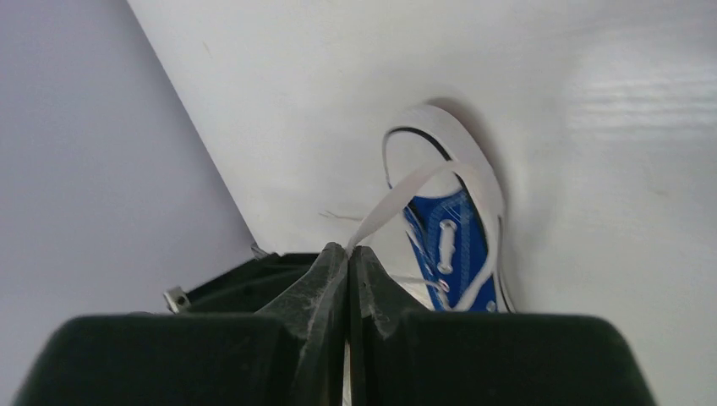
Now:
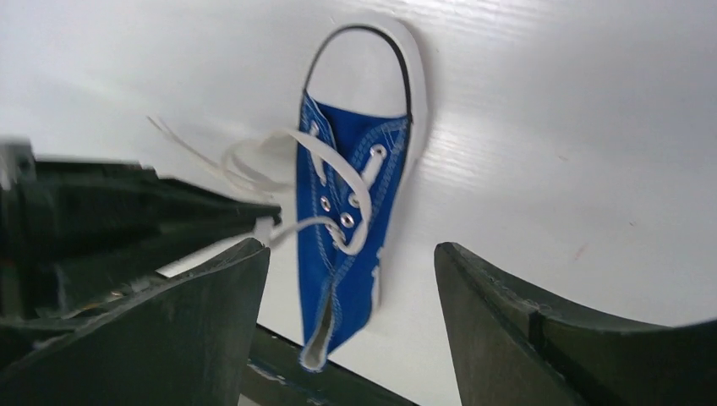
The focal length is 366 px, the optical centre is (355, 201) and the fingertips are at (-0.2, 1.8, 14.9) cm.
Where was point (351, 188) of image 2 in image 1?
[436, 258]
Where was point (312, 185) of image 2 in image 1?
[418, 255]
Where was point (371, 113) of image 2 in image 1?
[432, 196]
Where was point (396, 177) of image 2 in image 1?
[478, 240]
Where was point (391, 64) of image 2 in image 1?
[432, 153]
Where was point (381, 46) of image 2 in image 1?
[418, 140]
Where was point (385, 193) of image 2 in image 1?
[469, 258]
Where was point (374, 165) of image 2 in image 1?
[448, 237]
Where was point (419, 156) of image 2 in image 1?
[505, 209]
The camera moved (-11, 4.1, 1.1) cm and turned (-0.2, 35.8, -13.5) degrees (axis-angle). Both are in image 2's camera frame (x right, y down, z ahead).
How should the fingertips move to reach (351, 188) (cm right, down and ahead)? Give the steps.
Match in image 1: (436, 258)
Lens distortion: small
With the camera's turn undone = (436, 258) rotated by (0.2, -35.8, 13.5) degrees = (182, 250)
Disparity in x = 182 − 351 = -169 px
Pixels from centre = 182 − 355 = -173 px
Depth = (focal length × move right − pixels from centre × move ahead) / disparity = (366 × (-11) − (-173) × 1.1) / (-169) = (-4026 − (-190.3)) / (-169) = -3835.7 / (-169) = 22.7 cm
Right of the camera = (x − centre x) × depth / focal length = (351 − 355) × 22.7 / 366 = -0.2 cm
Down from the camera = (y − centre y) × depth / focal length = (188 − 201) × 22.7 / 366 = -0.8 cm
From the fingertips = (right, down, depth) − fingertips = (-0.2, -0.8, 22.7) − (-0.2, 1.8, 14.9) = (0.0, -2.6, 7.8) cm
Between the fingers? no
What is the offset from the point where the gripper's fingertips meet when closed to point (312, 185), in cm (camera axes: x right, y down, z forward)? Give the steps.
Match in image 1: (418, 255)
Lens distortion: small
With the camera's turn undone = (418, 255) rotated by (0.2, -35.8, 13.5) degrees = (162, 244)
Disparity in x = 162 − 312 = -150 px
Pixels from centre = 162 − 355 = -193 px
Depth = (focal length × move right − pixels from centre × move ahead) / disparity = (366 × (-11) − (-193) × 1.1) / (-150) = (-4026 − (-212.3)) / (-150) = -3813.7 / (-150) = 25.4 cm
Right of the camera = (x − centre x) × depth / focal length = (312 − 355) × 25.4 / 366 = -3.0 cm
Down from the camera = (y − centre y) × depth / focal length = (185 − 201) × 25.4 / 366 = -1.1 cm
From the fingertips = (right, down, depth) − fingertips = (-3.0, -1.1, 25.4) − (-0.2, 1.8, 14.9) = (-2.8, -2.9, 10.5) cm
Between the fingers? no
